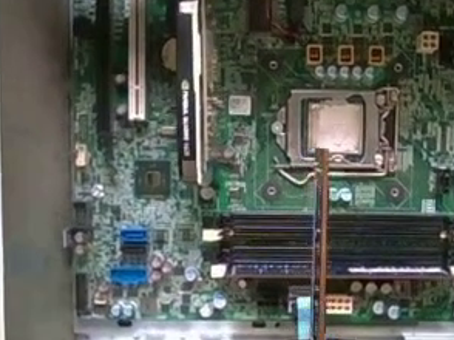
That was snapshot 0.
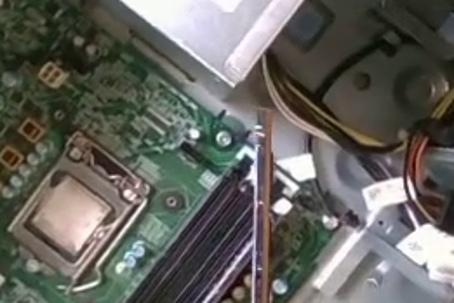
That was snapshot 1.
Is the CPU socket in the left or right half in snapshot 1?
left
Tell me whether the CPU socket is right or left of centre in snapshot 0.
right
